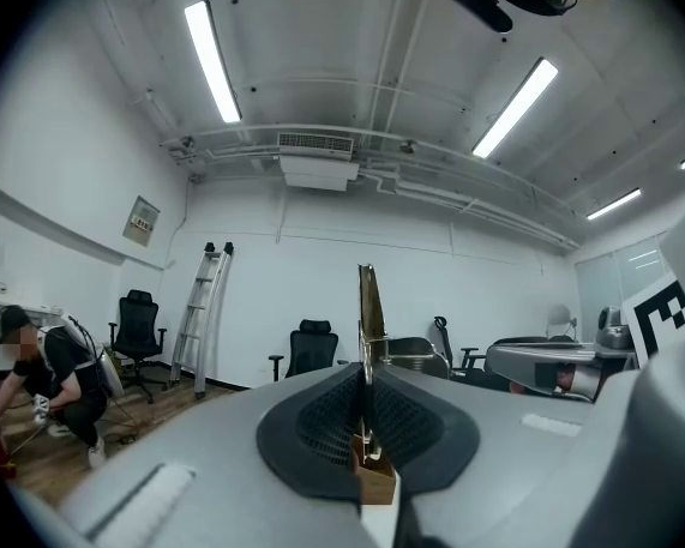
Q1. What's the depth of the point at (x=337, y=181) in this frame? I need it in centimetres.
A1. Its depth is about 675.2 centimetres.

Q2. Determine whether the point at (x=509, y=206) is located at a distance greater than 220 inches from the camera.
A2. Yes.

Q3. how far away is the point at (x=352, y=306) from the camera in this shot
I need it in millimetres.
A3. Maybe 6599 millimetres.

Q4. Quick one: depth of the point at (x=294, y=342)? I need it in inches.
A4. About 198.4 inches from the camera.

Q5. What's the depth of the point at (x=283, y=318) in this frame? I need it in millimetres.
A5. Depth: 6464 millimetres.

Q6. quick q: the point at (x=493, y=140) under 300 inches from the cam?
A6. Yes.

